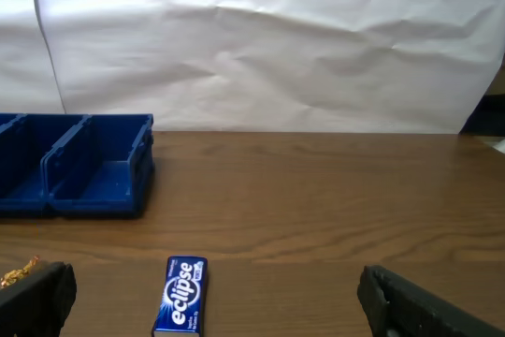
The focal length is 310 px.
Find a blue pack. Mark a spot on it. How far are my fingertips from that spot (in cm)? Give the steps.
Where the fingertips would meet: pixel (220, 265), depth ≈ 9.9 cm
Blue pack: pixel (180, 299), depth ≈ 25.1 cm
Ahead = object depth - fingertip depth = 25.1 - 9.9 = 15.2 cm
Right of the fingertips ≈ -3.3 cm
Down from the fingertips ≈ 7.4 cm
Total distance = √(ahead² + right² + down²) = √(15.2² + (-3.3)² + 7.4²) = 17.2 cm
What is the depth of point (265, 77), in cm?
54.5
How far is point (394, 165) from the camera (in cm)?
50.5
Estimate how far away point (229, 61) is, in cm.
53.0
